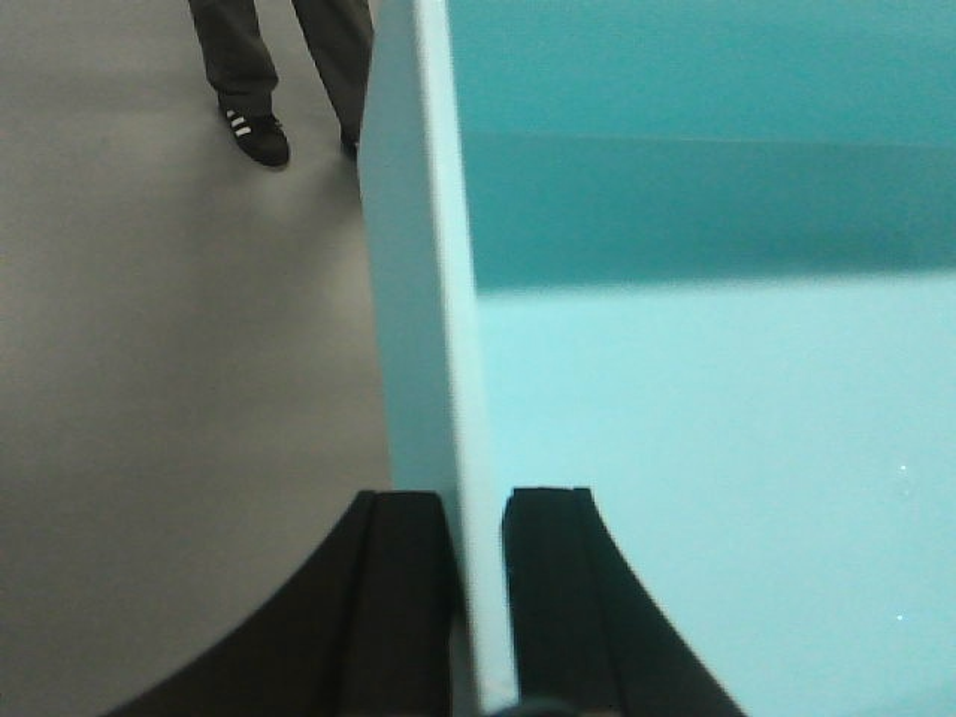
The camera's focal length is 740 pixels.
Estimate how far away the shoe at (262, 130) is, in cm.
160.6
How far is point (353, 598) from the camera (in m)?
0.09
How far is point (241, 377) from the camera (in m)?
1.38
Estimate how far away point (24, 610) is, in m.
1.15
